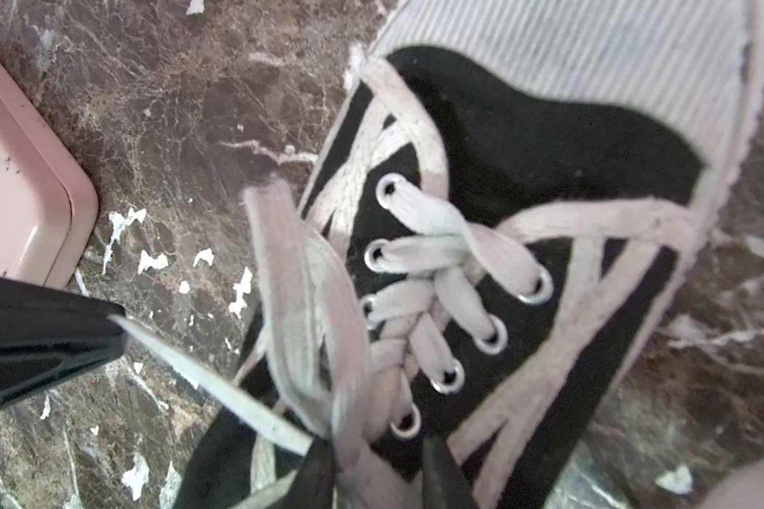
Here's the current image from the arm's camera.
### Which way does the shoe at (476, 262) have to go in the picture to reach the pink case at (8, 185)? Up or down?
up

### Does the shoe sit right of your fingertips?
yes

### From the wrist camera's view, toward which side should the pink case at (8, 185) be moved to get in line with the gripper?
right

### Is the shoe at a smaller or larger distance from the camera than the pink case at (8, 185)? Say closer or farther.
closer

